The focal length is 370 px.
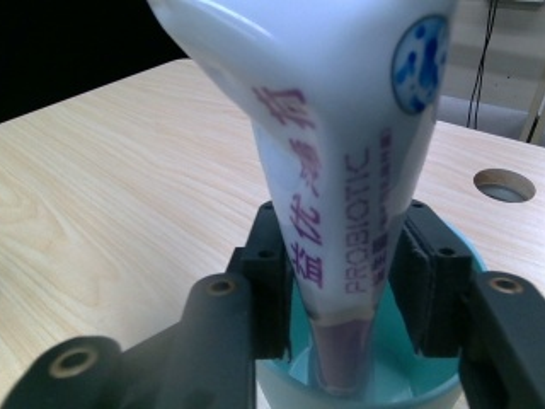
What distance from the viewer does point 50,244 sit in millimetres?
310

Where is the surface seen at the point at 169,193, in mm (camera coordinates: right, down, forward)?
(-93, -10, 348)

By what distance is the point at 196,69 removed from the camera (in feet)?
1.990

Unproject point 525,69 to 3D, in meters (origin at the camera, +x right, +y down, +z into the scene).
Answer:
(0.824, -0.442, 1.124)

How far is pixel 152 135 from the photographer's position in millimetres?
443

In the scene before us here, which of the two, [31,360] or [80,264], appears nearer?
[31,360]

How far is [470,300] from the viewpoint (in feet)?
0.219

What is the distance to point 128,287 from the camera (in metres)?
0.264

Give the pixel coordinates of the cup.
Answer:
[448,387]

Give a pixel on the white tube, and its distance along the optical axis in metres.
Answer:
(339, 128), 0.040 metres

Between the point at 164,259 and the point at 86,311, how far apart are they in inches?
2.29

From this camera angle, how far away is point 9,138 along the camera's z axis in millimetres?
470

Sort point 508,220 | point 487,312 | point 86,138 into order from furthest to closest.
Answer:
point 86,138 > point 508,220 > point 487,312

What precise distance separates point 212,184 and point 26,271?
15.5 centimetres

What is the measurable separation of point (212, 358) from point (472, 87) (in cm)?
148.5

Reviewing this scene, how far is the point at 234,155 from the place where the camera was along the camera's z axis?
388 millimetres

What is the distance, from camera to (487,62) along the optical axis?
118.5 centimetres

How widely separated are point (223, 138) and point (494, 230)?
0.285 meters

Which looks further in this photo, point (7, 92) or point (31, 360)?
point (7, 92)
